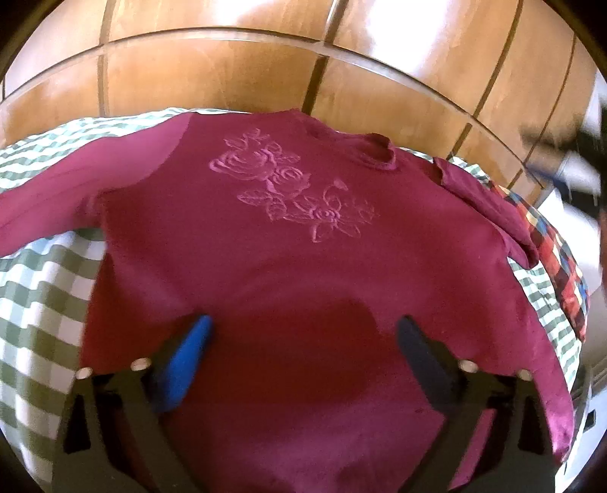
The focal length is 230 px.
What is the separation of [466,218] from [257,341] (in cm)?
27.4

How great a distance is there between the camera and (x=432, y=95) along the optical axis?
0.339 meters

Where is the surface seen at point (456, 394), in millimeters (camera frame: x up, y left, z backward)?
(-48, -53, -55)

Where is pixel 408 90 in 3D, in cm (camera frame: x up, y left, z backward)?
(31.7, -20.8, -33.4)

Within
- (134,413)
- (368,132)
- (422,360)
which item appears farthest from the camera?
(368,132)

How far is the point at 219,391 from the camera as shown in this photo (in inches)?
3.52

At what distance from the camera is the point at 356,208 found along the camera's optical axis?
0.605 feet

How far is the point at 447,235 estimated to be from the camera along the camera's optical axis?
202 millimetres

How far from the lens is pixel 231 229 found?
139mm

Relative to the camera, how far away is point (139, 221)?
121mm

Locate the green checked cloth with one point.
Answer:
(42, 303)

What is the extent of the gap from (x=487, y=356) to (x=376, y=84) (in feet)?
1.443

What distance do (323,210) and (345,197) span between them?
30mm

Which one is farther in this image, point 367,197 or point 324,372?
point 367,197

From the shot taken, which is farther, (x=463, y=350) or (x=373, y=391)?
(x=463, y=350)

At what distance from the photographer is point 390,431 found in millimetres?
89

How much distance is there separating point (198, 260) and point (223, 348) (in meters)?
0.051

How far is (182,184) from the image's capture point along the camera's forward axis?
14.7 centimetres
